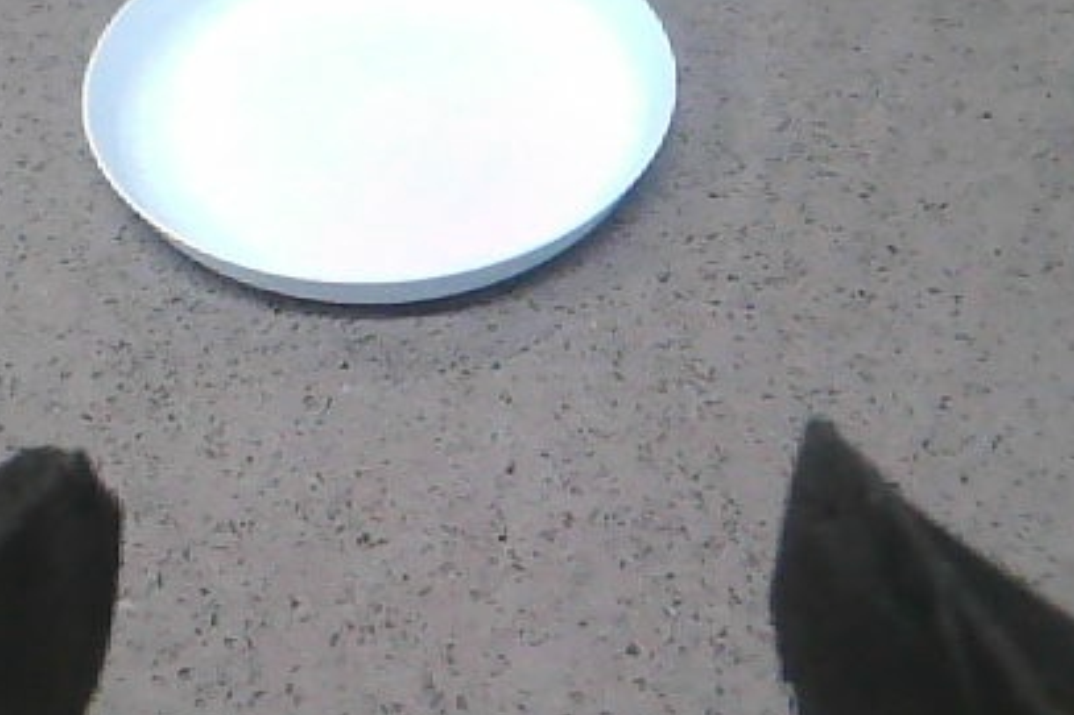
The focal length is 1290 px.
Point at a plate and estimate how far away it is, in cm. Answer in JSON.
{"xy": [370, 104], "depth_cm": 42.4}
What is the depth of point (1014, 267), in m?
0.368
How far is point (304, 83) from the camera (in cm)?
43.2
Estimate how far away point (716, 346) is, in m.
0.352
